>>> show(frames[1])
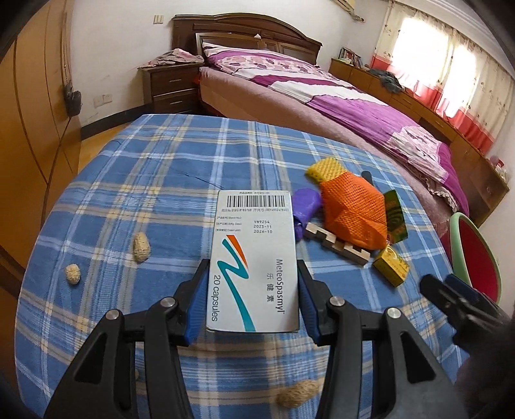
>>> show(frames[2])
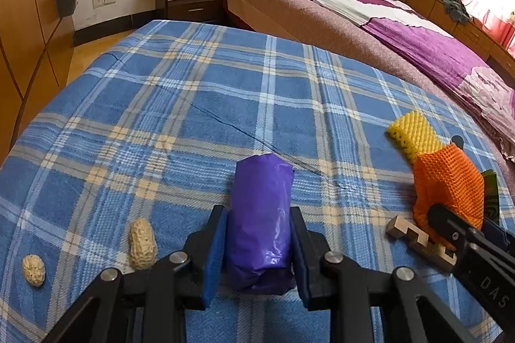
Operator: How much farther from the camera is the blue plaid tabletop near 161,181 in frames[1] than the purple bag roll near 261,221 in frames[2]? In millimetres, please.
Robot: 106 mm
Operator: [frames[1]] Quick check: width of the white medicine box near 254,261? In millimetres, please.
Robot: 48 mm
